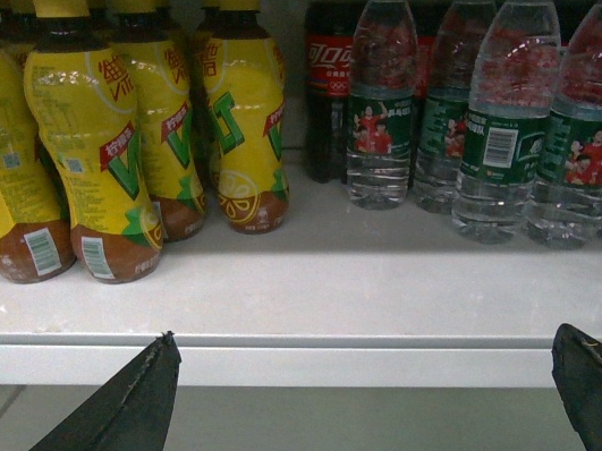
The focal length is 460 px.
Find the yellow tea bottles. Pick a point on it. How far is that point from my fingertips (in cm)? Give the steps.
Where the fingertips would meet: at (360, 356), depth ≈ 10.0 cm
Yellow tea bottles: at (98, 152), depth ≈ 30.6 cm
Forward = object depth − fingertip depth = 30.6 − 10.0 = 20.6 cm
Right of the fingertips ≈ -15.9 cm
Down from the fingertips ≈ -9.1 cm
Distance = √(forward² + right² + down²) = √(20.6² + (-15.9)² + (-9.1)²) = 27.6 cm
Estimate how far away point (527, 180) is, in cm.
38.8
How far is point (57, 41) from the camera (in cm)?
28.2
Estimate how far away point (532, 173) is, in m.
0.39
